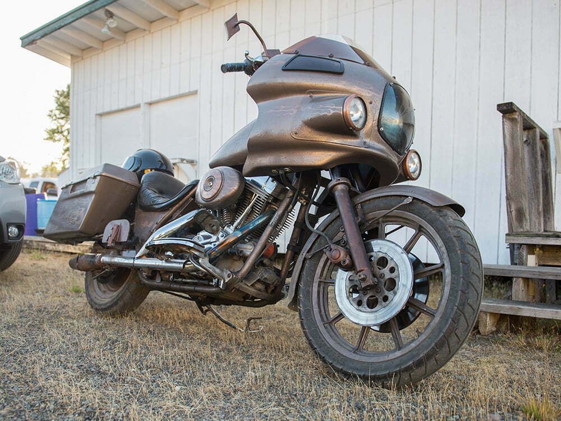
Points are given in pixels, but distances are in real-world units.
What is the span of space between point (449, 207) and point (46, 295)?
12.5 ft

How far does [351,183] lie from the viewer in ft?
8.11

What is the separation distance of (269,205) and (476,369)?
135 centimetres

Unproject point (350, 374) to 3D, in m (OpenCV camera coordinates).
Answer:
(0.30, 0.70, 2.04)

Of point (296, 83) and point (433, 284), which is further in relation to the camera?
point (433, 284)

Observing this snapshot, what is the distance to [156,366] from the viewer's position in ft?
7.73

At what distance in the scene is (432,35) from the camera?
5.22 m

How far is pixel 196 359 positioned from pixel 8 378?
33.6 inches

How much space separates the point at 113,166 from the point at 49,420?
7.09ft

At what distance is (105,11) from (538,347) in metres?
8.28

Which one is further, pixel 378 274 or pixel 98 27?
pixel 98 27

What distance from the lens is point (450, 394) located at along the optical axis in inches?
78.2

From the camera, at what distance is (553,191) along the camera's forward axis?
14.5 feet

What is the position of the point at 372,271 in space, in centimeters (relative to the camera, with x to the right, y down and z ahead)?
(39, 26, 205)

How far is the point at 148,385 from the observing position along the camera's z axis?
2.07 metres

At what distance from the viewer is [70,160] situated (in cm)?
1028

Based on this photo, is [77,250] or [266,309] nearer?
[266,309]

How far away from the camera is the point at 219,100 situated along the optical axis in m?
7.27

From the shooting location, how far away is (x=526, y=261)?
3.53 m

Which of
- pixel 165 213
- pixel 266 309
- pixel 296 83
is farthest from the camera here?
pixel 266 309

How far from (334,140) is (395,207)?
0.41 meters

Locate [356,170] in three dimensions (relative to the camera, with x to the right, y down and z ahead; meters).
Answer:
(0.39, -0.21, 2.47)

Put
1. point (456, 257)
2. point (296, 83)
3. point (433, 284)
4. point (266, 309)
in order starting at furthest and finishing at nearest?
point (433, 284)
point (266, 309)
point (296, 83)
point (456, 257)
